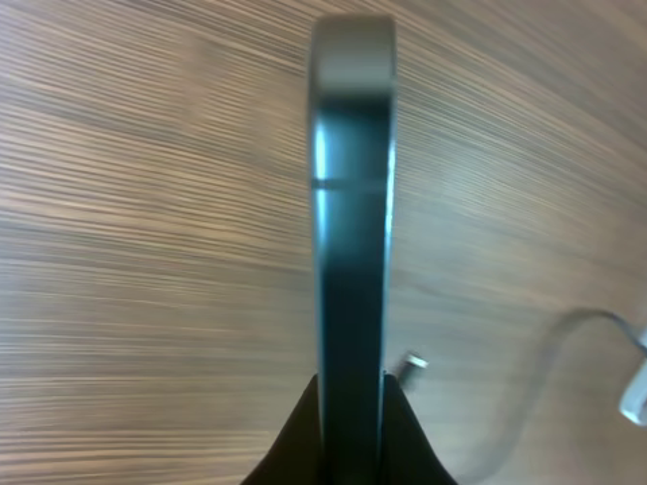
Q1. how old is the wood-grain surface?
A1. can't tell from a photo

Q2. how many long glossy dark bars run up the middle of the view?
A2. just one

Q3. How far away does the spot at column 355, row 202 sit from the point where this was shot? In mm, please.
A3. 50 mm or so.

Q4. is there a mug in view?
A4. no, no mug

